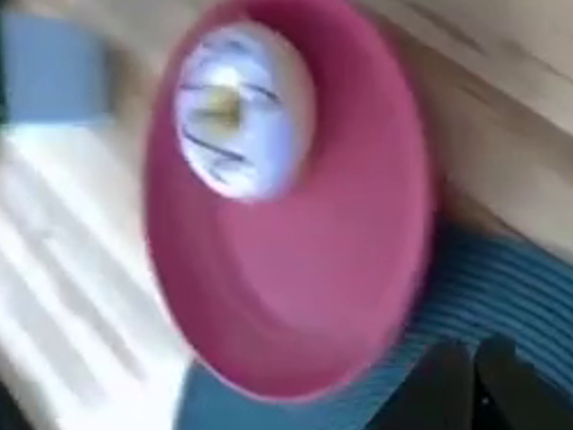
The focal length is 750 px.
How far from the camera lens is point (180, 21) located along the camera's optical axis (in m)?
0.45

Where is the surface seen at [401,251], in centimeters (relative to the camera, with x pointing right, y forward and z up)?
(5.2, 32.9, -1.6)

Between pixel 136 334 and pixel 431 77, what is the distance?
10.81 inches

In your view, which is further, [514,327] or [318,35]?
[318,35]

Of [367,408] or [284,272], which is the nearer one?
[367,408]

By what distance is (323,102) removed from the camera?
361 millimetres

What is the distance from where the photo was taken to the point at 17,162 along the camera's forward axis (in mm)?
607

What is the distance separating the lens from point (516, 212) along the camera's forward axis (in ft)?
0.96

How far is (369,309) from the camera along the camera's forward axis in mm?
347

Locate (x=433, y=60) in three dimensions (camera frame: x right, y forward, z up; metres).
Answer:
(0.065, 0.322, 0.067)

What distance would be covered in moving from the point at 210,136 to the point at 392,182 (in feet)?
0.33

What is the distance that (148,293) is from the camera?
0.49 m

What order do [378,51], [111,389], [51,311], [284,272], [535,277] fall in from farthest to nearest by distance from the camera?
[51,311] > [111,389] > [284,272] > [378,51] > [535,277]

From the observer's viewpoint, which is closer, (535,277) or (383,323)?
(535,277)

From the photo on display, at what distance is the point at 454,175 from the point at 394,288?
5.7cm

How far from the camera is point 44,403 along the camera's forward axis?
1.958 feet

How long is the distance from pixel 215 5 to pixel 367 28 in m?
0.10

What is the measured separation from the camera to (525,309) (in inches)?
11.44

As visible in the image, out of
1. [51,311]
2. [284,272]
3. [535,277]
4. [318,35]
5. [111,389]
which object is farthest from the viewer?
[51,311]

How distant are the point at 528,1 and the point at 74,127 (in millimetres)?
352

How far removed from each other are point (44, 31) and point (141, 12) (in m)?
0.06

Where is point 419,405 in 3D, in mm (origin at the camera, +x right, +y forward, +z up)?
(15, 79, -21)

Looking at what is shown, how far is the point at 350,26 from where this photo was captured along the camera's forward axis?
0.34m
